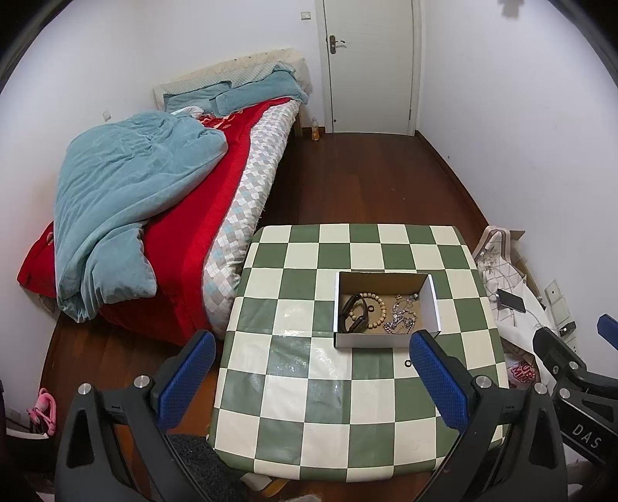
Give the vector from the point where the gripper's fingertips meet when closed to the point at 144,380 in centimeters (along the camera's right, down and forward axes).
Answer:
(-6.3, 1.0, -6.6)

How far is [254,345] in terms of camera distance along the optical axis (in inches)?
16.69

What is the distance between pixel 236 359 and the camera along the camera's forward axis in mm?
407

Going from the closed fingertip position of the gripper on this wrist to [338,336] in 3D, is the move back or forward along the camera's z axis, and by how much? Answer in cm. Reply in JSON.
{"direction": "forward", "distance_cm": 23.8}

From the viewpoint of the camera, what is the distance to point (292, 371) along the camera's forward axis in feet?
1.275

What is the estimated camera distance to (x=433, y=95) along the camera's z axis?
57.55 inches

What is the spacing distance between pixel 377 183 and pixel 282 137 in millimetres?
730

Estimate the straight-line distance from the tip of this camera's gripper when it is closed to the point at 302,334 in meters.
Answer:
0.321

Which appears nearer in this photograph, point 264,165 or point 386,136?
point 264,165

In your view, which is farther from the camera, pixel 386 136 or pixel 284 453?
pixel 386 136

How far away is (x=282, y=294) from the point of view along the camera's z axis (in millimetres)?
494

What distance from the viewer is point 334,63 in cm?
157.5

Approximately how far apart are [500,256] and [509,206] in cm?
33.7

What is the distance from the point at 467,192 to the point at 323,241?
1323mm

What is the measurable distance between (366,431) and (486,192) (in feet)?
4.573

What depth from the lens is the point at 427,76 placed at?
1443 millimetres

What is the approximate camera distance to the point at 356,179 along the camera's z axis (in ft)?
5.128

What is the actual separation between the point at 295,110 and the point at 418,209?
1.124 metres

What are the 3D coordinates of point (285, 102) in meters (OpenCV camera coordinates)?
(-0.190, -1.187, 1.475)

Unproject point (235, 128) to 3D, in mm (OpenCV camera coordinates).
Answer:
(-422, -743, 1125)

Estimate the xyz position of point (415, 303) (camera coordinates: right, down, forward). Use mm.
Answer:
(214, 85, 451)

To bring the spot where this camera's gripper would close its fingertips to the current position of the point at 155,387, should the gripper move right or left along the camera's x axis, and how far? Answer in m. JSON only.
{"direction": "left", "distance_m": 0.056}

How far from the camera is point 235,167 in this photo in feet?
2.614

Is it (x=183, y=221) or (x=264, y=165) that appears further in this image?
(x=264, y=165)

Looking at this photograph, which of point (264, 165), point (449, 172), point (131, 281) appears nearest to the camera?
point (131, 281)

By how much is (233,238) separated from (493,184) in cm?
134.9

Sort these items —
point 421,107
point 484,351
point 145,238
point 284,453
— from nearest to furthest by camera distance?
1. point 284,453
2. point 484,351
3. point 145,238
4. point 421,107
